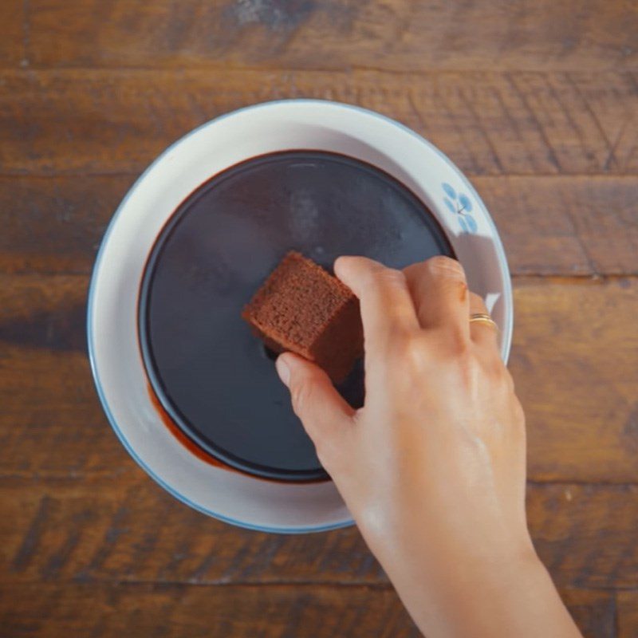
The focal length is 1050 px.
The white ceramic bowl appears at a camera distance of 54 cm.
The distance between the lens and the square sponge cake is 52 cm.
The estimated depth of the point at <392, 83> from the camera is 58 cm.
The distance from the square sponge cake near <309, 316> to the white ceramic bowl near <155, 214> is 10 cm.
